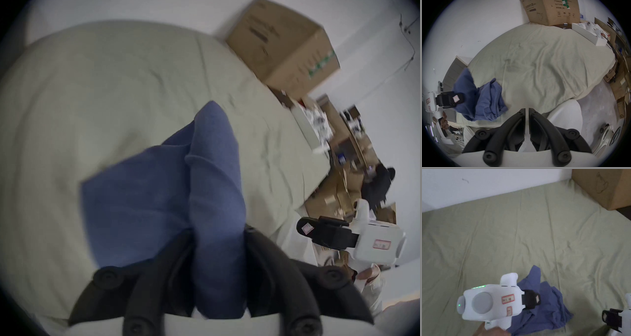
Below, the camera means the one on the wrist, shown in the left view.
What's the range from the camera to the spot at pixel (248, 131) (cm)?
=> Close to 38 centimetres.
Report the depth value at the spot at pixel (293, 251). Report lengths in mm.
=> Looks like 263 millimetres.
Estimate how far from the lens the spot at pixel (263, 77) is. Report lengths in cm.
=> That's 64 centimetres.
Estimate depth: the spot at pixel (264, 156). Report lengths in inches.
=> 14 inches or so.
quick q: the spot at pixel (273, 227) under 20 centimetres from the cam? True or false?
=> false
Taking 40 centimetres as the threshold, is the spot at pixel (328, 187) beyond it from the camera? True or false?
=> true
